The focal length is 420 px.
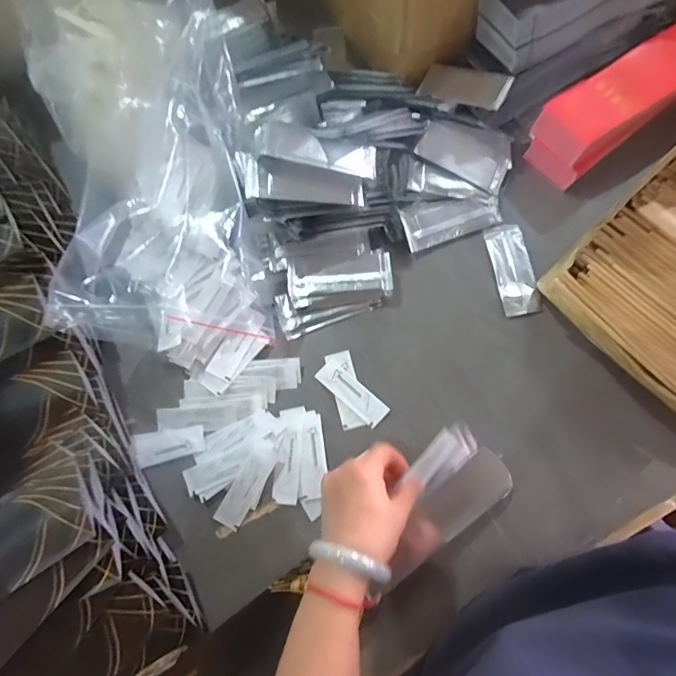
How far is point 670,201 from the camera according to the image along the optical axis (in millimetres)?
479

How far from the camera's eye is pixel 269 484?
18.21 inches

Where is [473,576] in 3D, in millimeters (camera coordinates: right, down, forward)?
(143, 251, 410)

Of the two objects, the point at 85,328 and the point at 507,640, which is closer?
the point at 507,640

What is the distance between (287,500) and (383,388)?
0.164m

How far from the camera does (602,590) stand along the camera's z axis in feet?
0.816

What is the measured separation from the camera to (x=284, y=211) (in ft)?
1.603

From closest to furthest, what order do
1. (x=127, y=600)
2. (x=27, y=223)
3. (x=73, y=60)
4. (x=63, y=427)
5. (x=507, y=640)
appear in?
(x=507, y=640), (x=127, y=600), (x=63, y=427), (x=27, y=223), (x=73, y=60)

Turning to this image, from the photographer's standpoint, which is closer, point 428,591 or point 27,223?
point 428,591

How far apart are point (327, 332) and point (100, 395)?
0.263m

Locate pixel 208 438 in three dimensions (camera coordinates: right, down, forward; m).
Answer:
(-0.146, 0.117, 0.485)

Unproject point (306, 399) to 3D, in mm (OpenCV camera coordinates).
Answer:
(-35, 74, 491)

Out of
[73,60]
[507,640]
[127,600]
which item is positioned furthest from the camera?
[73,60]

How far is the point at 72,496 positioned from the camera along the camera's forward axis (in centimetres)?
38.2

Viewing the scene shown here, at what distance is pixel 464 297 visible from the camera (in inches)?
20.35

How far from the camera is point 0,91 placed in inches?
26.24

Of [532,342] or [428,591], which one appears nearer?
[428,591]

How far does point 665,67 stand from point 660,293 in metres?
0.312

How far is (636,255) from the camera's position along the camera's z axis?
1.567ft

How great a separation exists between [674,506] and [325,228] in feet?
1.621

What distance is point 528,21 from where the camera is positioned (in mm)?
513

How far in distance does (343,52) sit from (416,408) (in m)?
0.574

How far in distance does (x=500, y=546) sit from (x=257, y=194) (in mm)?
453
